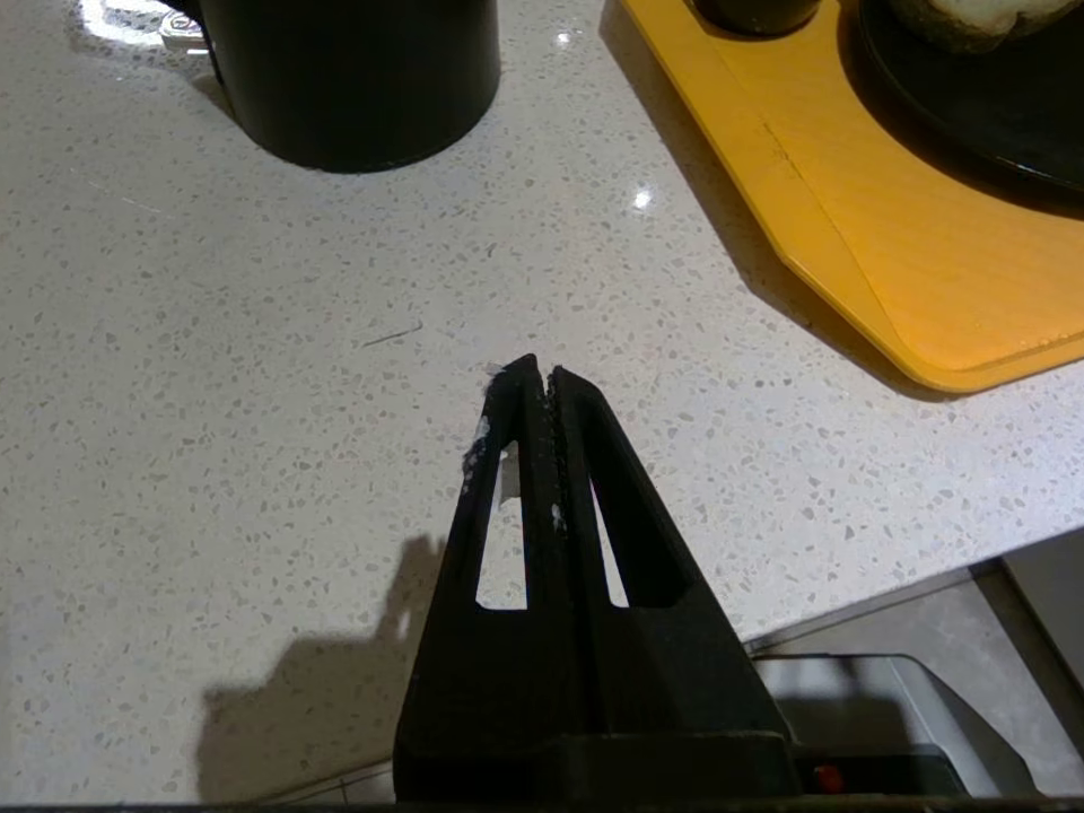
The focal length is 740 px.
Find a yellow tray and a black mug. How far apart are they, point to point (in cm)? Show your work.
Yellow tray: at (989, 286), depth ≈ 30.6 cm
Black mug: at (357, 77), depth ≈ 29.5 cm
Difference across the image ≈ 27.4 cm
Depth difference = 30.6 - 29.5 = 1.1 cm
Total distance = √(difference across the image² + depth difference²) = √(27.4² + 1.1²) = 27.4 cm
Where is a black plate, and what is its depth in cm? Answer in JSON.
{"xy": [1069, 105], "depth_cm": 33.8}
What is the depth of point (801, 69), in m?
0.361
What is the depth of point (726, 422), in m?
0.282
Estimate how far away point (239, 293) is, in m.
0.311
